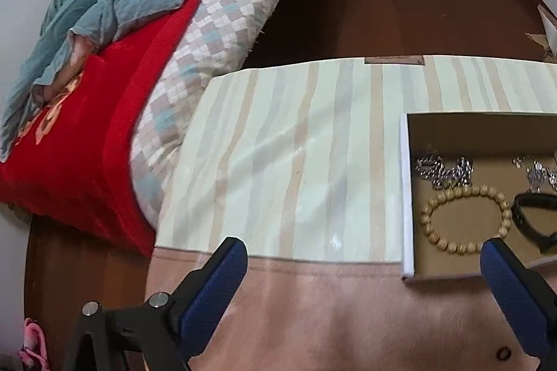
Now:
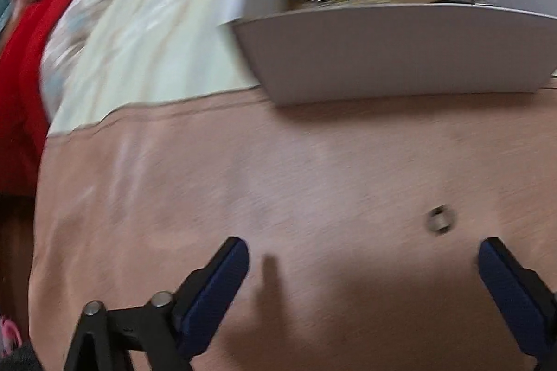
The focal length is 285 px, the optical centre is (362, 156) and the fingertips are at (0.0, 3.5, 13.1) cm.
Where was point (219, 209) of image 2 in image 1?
[366, 349]
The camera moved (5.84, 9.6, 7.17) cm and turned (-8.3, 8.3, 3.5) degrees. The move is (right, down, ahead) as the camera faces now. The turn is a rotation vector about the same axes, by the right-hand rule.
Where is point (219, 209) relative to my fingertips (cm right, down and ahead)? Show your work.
Same point in image 1: (366, 349)
Lens distortion: too large to triangulate
Estimated depth ≈ 13.5 cm
Right of the camera ≈ -7.6 cm
Down from the camera ≈ 2.8 cm
From the fingertips = (right, down, depth) - fingertips = (-7.6, 2.8, 13.5) - (0.0, 3.5, 13.1) = (-7.6, -0.7, 0.4) cm
Between the fingers? no
